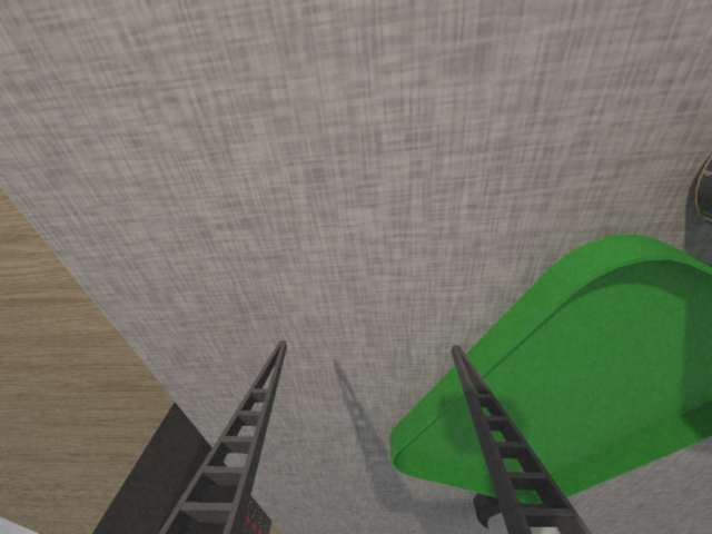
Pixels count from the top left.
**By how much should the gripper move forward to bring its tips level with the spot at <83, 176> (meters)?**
around 0.046 meters

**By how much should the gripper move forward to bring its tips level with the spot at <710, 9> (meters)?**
around 0.034 meters

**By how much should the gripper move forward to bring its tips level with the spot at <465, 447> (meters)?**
around 0.029 meters

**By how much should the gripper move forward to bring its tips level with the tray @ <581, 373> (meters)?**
around 0.027 meters

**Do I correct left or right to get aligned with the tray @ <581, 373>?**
right

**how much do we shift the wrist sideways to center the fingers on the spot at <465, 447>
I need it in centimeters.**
right: 9.7 centimeters

